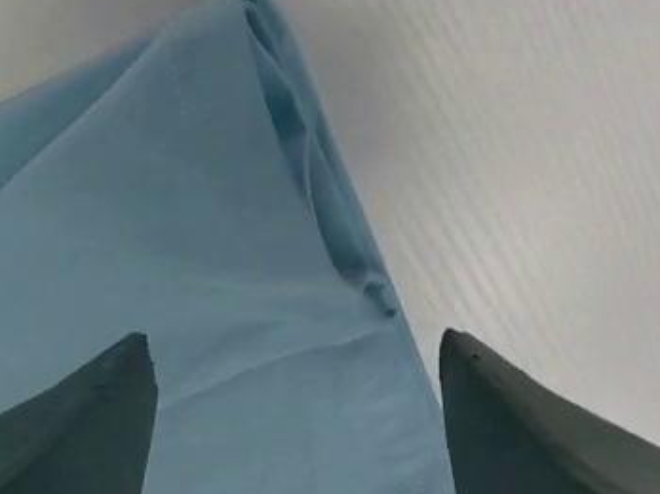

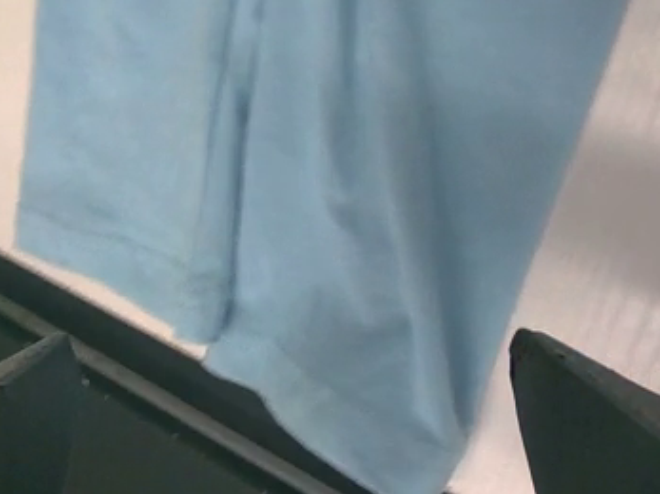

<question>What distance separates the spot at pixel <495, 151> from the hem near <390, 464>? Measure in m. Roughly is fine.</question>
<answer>approx. 0.11 metres</answer>
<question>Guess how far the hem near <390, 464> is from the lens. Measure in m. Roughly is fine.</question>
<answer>approx. 0.24 metres</answer>
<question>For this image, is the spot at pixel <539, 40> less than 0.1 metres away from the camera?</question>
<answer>no</answer>
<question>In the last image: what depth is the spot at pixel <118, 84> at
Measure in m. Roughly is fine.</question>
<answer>approx. 0.28 metres</answer>
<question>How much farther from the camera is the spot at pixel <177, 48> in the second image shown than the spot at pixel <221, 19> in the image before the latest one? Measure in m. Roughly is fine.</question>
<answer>0.06 metres</answer>
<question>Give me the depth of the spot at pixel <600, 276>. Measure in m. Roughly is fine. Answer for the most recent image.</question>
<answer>approx. 0.21 metres</answer>
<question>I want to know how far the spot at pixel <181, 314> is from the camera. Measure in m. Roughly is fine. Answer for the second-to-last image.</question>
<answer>approx. 0.23 metres</answer>
